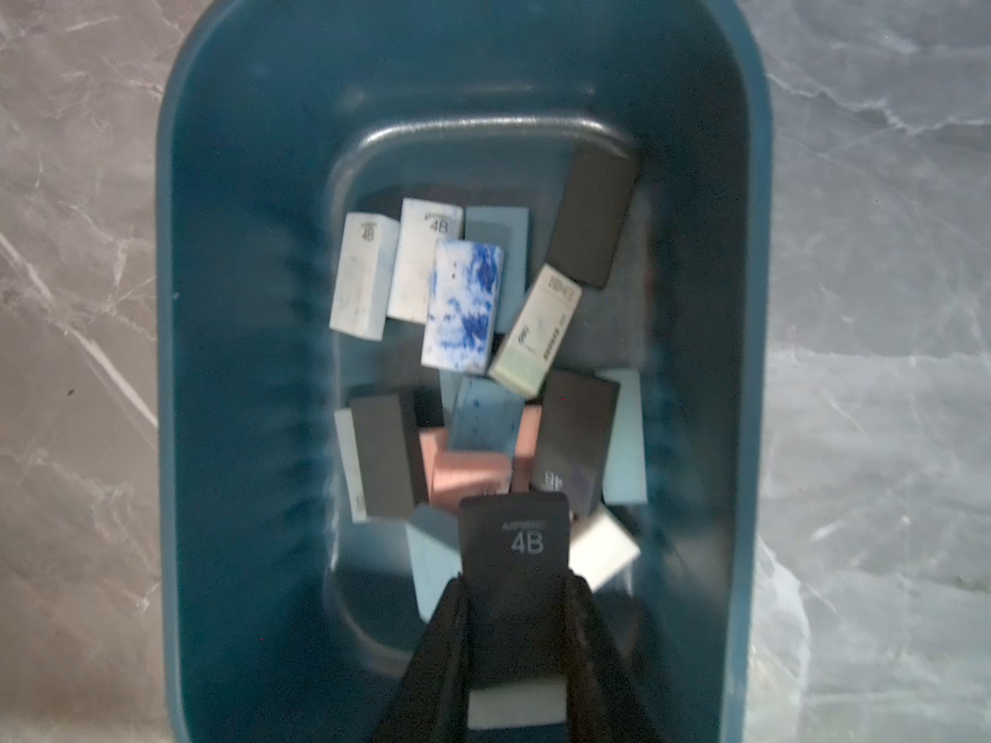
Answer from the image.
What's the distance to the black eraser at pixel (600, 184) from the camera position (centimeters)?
15.3 cm
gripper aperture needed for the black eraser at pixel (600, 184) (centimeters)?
2.4 cm
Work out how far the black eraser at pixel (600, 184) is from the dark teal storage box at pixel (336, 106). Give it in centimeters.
10.1 cm
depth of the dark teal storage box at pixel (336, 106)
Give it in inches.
6.0 in
